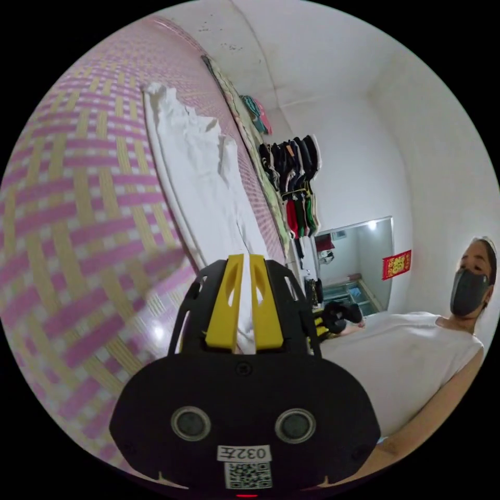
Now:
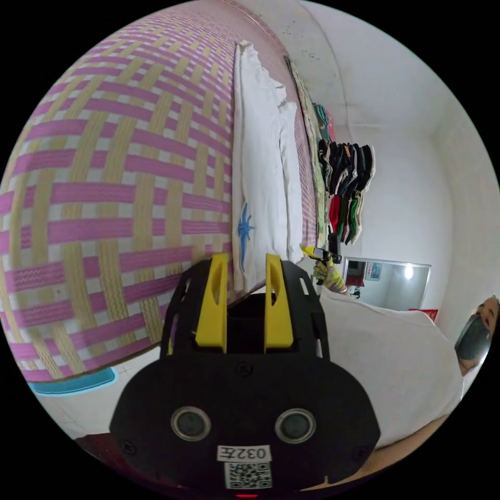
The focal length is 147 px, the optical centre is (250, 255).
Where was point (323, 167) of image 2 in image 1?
[270, 176]
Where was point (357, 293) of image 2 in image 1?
[330, 254]
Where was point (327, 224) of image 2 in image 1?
[289, 232]
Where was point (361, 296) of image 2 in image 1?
[335, 255]
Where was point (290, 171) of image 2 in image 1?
[254, 245]
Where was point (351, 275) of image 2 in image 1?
[320, 241]
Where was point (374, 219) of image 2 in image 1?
[327, 193]
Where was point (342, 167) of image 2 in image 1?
[288, 169]
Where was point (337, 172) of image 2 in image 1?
[284, 174]
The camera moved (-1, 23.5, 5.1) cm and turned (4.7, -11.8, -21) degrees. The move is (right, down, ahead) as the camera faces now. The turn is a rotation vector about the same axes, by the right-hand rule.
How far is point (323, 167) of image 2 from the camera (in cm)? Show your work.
In image 1: (270, 176)
Lens distortion: too large to triangulate
Estimated depth ≈ 78.9 cm
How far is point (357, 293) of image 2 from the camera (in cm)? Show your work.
In image 1: (330, 254)
Lens distortion: too large to triangulate
Estimated depth ≈ 331.8 cm
